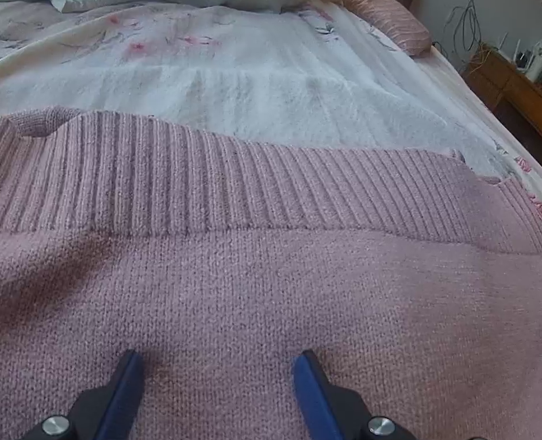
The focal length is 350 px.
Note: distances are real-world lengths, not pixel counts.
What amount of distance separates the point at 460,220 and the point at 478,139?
317mm

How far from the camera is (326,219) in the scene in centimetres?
17.1

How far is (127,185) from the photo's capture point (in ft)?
0.495

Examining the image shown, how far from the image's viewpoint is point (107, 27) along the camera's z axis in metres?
0.328

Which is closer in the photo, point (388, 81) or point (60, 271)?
point (60, 271)

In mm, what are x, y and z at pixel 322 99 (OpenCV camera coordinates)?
(50, -113, 314)

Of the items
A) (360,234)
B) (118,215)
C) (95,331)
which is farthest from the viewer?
(360,234)

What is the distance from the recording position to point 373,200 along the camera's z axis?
7.60 inches

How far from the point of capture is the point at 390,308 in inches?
5.58

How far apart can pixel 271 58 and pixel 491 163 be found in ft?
1.030

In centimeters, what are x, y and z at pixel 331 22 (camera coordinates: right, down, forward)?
(13.9, -41.8, 65.2)

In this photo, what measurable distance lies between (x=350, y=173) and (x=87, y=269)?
0.491 ft

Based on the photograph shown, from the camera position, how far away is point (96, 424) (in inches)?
2.65

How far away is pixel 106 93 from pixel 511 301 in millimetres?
332

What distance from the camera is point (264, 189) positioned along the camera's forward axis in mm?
173

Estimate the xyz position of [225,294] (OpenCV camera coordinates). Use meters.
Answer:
(-0.018, 0.029, 0.134)

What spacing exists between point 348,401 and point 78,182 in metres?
0.142

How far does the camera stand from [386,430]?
0.072m

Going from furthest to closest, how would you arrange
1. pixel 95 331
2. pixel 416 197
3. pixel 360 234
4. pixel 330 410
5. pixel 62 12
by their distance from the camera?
pixel 62 12 → pixel 416 197 → pixel 360 234 → pixel 95 331 → pixel 330 410

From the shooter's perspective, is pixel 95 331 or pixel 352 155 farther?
pixel 352 155

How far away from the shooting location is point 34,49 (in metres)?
0.246

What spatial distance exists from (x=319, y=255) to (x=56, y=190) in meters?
0.123

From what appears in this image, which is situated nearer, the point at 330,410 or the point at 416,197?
the point at 330,410
